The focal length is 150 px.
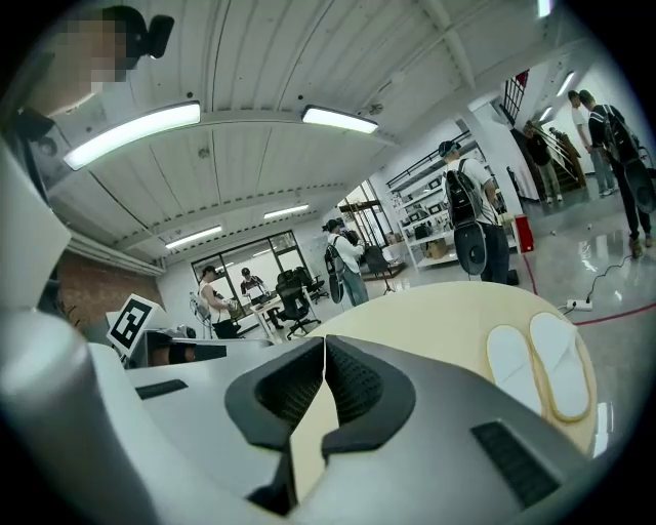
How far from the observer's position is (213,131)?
1.223 meters

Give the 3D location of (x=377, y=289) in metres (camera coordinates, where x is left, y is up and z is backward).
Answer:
(-1.169, -0.678, -3.242)

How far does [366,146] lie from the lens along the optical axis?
110.23 inches

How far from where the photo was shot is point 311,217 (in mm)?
5371

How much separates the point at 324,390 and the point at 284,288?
86.03 inches

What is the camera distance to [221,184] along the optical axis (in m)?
2.164

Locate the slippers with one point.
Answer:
[563,367]

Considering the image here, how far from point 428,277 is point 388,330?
8.765 feet

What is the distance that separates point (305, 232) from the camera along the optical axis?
202.52 inches

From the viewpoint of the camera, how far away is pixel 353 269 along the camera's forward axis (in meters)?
2.315

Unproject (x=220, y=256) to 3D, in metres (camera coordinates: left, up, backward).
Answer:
(3.027, 0.051, -4.072)

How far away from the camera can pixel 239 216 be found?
139.30 inches

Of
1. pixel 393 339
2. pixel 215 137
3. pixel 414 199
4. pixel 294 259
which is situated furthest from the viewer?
pixel 294 259

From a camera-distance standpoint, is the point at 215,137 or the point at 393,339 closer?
the point at 393,339

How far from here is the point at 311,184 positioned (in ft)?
11.975

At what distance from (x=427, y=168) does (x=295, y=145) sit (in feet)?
7.528

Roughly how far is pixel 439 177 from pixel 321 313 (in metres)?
3.537

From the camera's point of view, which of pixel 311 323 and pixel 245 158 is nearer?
pixel 245 158
